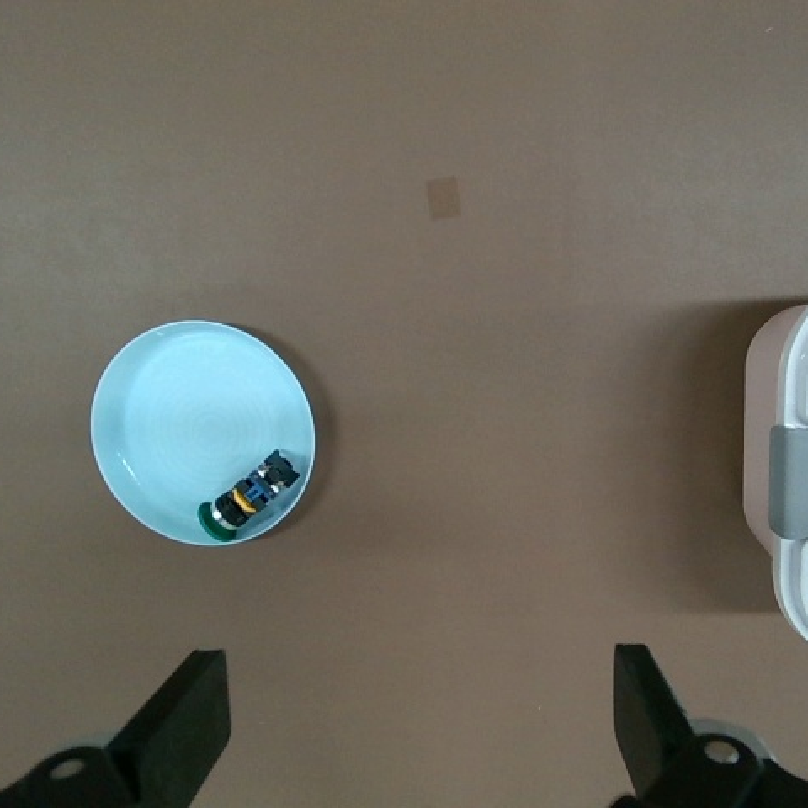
How far sideways, vertically and forward or back is the blue plate seen at (197, 399) from the tool tip, in inches?
Answer:
8.4 inches to the left, 1.5 inches up and 14.9 inches forward to reach the blue plate seen at (197, 399).
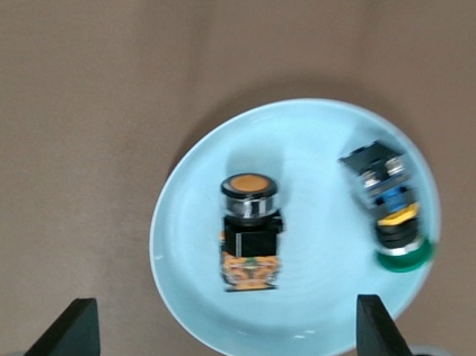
How far sideways, vertically and forward or back is the light blue plate seen at (292, 141) from the tool tip, in inches?
Answer:
1.3 inches to the right, 2.0 inches up and 4.6 inches forward to reach the light blue plate seen at (292, 141).
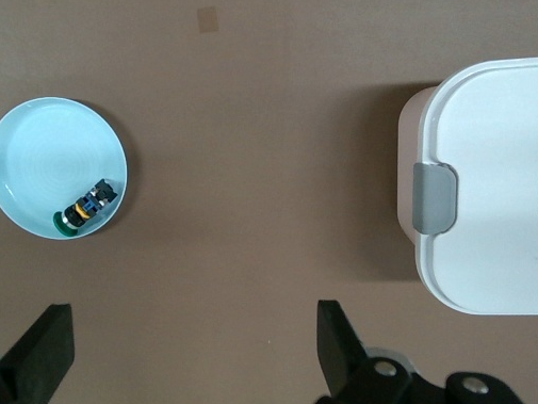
How far sideways, vertically and forward or back is the blue plate seen at (51, 148) from the tool tip, in inches?
Answer:
8.5 inches to the left, 1.4 inches up and 15.0 inches forward to reach the blue plate seen at (51, 148).
